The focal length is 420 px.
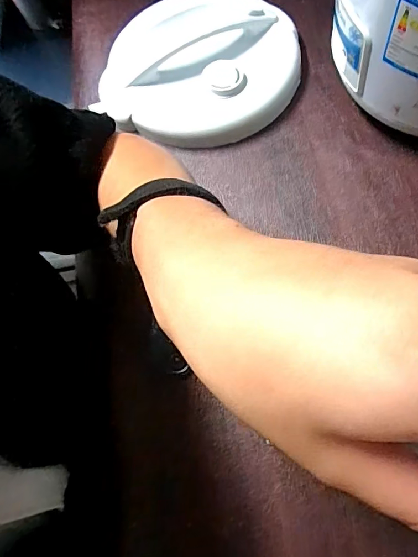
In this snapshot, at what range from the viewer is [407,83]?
0.979 ft

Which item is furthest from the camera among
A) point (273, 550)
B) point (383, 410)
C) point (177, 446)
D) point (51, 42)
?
point (51, 42)

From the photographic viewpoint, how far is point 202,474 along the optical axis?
13.16 inches

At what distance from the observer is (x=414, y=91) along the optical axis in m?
0.301

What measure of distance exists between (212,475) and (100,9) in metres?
0.515

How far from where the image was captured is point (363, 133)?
1.261ft

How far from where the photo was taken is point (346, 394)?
0.111 metres

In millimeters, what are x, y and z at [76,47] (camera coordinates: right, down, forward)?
(-150, -271, 486)

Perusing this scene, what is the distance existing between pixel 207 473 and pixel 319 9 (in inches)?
21.89

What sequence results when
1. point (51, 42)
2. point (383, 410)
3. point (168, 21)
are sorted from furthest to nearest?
point (51, 42)
point (168, 21)
point (383, 410)

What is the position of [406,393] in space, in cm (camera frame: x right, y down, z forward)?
(5.0, 2.8, 10.4)

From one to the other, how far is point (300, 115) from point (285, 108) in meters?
0.017

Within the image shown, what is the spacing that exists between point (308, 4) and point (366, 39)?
294 millimetres

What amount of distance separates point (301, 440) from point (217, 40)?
0.423m

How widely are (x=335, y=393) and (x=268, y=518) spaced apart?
24.0 centimetres

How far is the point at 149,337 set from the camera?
0.360 meters

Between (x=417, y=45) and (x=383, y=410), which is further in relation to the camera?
(x=417, y=45)

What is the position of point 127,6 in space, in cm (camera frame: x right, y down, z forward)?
(-9.9, -34.2, 50.4)

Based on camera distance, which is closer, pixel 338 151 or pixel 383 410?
pixel 383 410

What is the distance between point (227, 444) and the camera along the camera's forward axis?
1.101ft

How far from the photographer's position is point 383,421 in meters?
0.109

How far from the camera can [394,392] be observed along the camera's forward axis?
105 mm

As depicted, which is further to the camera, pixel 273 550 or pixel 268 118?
pixel 268 118
